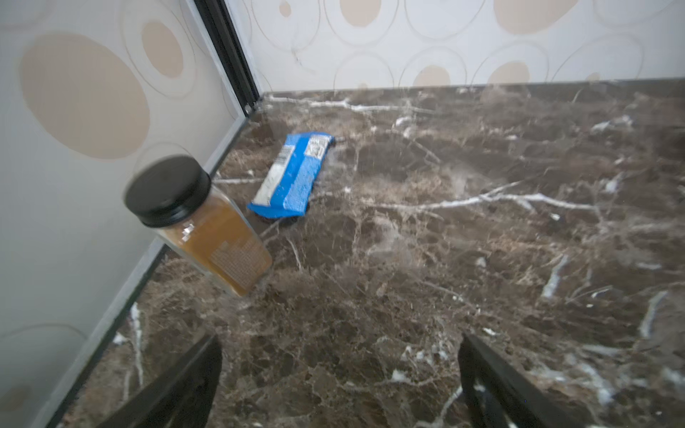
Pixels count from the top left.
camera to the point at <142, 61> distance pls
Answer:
10.9 in
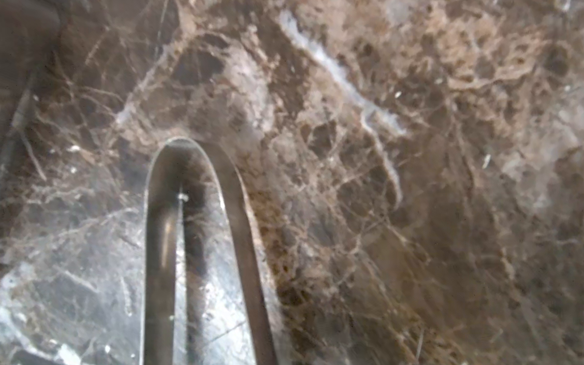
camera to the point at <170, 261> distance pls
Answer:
4.5 in
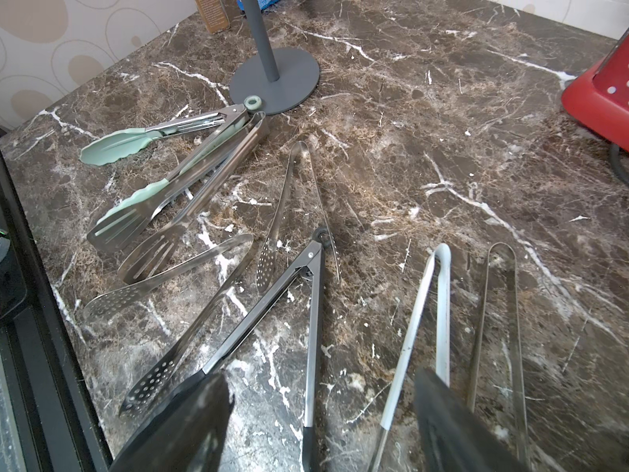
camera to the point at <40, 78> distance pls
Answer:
19.5 in
